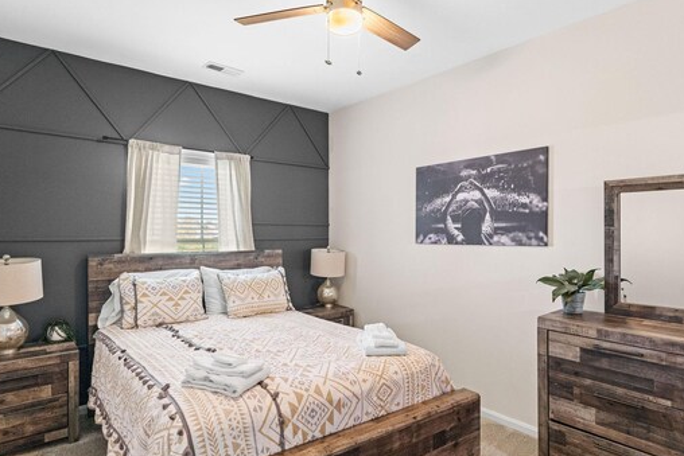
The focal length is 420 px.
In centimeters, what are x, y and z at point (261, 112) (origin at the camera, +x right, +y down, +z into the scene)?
(-83, -120, 445)

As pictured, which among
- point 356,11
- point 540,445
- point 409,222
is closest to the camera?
point 356,11

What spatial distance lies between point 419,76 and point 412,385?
2.68m

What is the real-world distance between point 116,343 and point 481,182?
2.93m

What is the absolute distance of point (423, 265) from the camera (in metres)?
3.85

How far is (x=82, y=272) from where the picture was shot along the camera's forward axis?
11.2 feet

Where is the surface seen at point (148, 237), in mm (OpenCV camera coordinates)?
(-1676, 85, 3692)

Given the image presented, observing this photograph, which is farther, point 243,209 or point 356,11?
point 243,209

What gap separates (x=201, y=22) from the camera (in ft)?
9.34

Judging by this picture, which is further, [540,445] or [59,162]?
[59,162]

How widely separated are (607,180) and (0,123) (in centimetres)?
417

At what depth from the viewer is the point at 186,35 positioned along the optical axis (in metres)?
3.04

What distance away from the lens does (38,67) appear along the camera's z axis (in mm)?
3225

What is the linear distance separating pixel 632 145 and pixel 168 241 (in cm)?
359

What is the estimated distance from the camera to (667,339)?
2035 millimetres

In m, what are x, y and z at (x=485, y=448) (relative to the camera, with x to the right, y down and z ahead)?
(0.97, 1.50, 2.83)

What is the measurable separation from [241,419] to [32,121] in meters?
2.86

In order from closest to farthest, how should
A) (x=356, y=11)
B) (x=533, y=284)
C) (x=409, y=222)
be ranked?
(x=356, y=11)
(x=533, y=284)
(x=409, y=222)

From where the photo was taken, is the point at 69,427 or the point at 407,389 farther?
the point at 69,427

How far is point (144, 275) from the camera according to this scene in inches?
137

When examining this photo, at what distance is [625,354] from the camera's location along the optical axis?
217 centimetres

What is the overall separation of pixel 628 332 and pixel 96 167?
3868mm

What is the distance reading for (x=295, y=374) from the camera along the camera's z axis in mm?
2140
